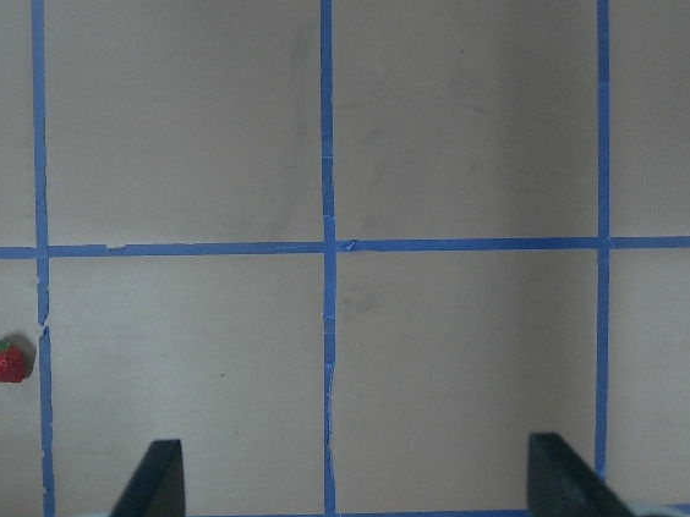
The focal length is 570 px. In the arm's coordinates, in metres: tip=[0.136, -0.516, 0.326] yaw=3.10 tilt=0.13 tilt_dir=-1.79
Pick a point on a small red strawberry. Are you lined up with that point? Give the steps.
Small red strawberry: pixel (4, 363)
Spot straight below the gripper: (318, 323)
Gap right in the image ~ -0.258 m
Gap up in the image ~ -0.026 m
Image right, in the arm's axes = (cos(yaw), sin(yaw)) = (cos(3.10), sin(3.10)) = (-0.999, 0.042)
Image up, in the arm's axes = (-sin(yaw), cos(yaw)) = (-0.042, -0.999)
Move = gap right * image right + gap up * image up = -0.258 * (-0.999, 0.042) + (-0.026) * (-0.042, -0.999) = (0.259, 0.015) m
Goal = tip + move = (0.136, -0.516) + (0.259, 0.015) = (0.395, -0.501) m
Distance to move = sqrt(0.259**2 + 0.015**2) = 0.259 m
Lined up (within 0.02 m)? 0.259 >= 0.02, so no
